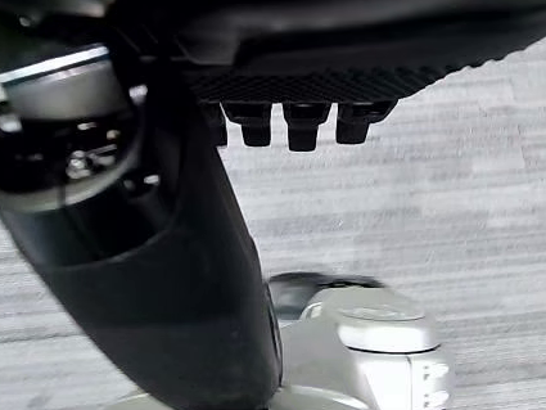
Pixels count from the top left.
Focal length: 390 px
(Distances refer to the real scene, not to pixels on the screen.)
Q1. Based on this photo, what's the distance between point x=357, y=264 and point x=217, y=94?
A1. Close to 56.0 cm.

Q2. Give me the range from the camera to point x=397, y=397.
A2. The camera is 26.1 cm from point x=397, y=397.

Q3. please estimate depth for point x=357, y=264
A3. Roughly 60.3 cm.

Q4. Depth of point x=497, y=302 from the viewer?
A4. Somewhere near 60.1 cm.

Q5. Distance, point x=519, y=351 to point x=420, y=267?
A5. approx 20.4 cm

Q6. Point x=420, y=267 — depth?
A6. Point x=420, y=267 sits about 60.4 cm away.

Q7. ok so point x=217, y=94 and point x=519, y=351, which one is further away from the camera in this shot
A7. The more distant is point x=519, y=351.

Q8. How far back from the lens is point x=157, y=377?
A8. It's about 7.4 cm away.

